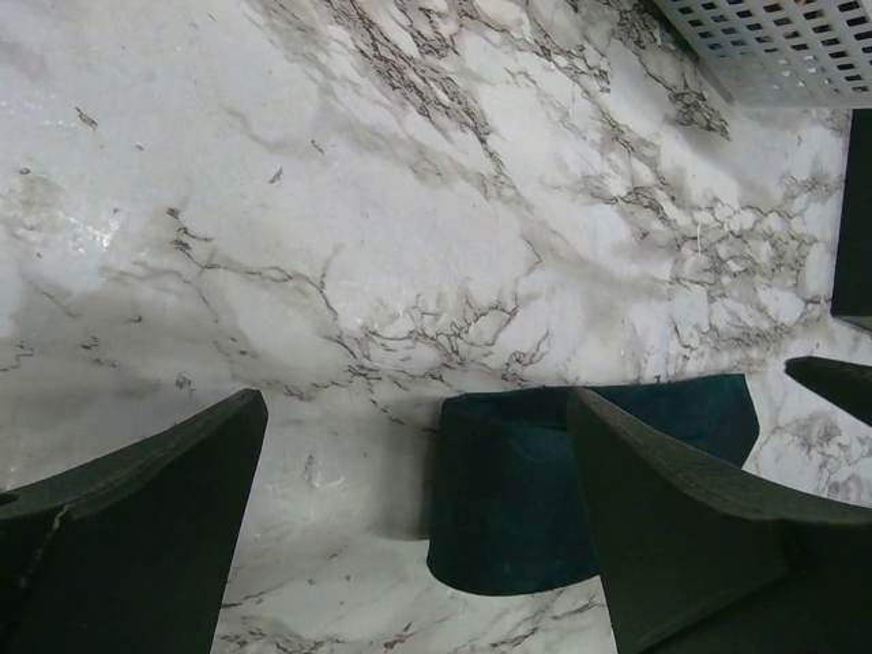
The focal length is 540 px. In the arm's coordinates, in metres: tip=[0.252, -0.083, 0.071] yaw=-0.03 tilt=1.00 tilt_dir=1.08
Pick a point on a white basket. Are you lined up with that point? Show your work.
White basket: pixel (785, 53)
Going straight down, the gripper lands at: (329, 381)
Offset right in the picture ≈ 0.225 m
Offset up in the picture ≈ 0.161 m
Picture right, in the arm's axes = (cos(yaw), sin(yaw)) = (cos(-0.03), sin(-0.03)) = (1.000, -0.030)
Picture up, in the arm's axes = (-sin(yaw), cos(yaw)) = (0.030, 1.000)
Move = offset right × picture right + offset up × picture up = 0.225 × (1.000, -0.030) + 0.161 × (0.030, 1.000) = (0.230, 0.154) m
New position = tip + move = (0.252, -0.083) + (0.230, 0.154) = (0.482, 0.071) m
Distance to move = √(0.230² + 0.154²) = 0.277 m
Lined up (within 0.02 m)? 0.277 ≥ 0.02, so no
